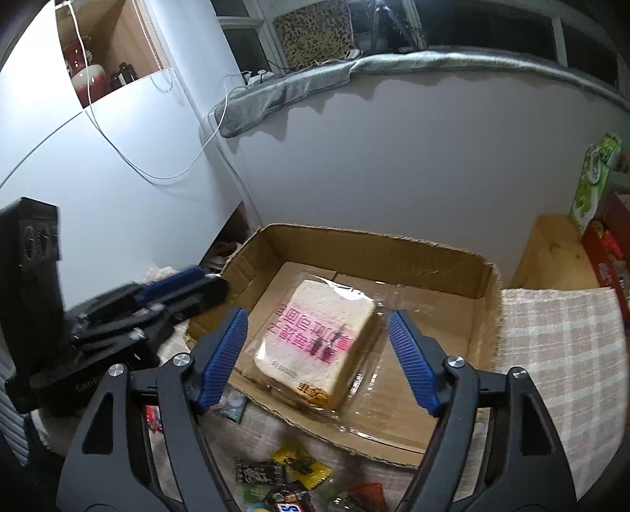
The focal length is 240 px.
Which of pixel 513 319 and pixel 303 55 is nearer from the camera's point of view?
pixel 513 319

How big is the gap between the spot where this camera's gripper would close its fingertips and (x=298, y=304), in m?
0.089

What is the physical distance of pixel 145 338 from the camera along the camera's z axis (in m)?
0.086

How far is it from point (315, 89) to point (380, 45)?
0.629m

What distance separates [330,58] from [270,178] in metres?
0.725

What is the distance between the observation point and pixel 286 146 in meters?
0.608

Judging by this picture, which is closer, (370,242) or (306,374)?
(306,374)

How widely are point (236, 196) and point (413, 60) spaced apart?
66.0cm

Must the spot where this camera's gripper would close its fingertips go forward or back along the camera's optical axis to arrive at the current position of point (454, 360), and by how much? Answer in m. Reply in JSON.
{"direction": "back", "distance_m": 0.058}

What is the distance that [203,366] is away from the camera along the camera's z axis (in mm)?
71

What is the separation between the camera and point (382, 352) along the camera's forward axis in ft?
0.653

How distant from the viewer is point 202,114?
22.99 inches

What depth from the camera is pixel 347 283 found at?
0.877 ft

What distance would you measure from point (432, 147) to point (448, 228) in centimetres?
26.0

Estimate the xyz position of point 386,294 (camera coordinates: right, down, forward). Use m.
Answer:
(0.072, 0.047, 0.240)

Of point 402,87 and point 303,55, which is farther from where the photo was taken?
point 303,55

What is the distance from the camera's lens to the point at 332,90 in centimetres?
46.6

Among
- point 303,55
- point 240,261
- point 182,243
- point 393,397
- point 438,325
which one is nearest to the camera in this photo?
point 393,397

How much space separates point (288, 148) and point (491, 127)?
52.6 cm

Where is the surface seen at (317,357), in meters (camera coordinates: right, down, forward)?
(0.001, 0.088, 0.184)

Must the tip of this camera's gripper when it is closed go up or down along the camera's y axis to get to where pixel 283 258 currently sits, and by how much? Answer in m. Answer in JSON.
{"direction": "up", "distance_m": 0.025}

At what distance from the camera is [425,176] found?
1.817 ft

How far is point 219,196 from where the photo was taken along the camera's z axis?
0.699 metres

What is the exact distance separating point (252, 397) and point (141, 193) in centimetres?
52.4

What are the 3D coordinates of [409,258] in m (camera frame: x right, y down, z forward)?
(0.088, 0.008, 0.216)

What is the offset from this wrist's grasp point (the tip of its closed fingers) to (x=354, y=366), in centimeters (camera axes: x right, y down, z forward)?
(3.1, 6.2, 5.7)

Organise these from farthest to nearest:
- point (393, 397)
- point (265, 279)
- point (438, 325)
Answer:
1. point (265, 279)
2. point (438, 325)
3. point (393, 397)
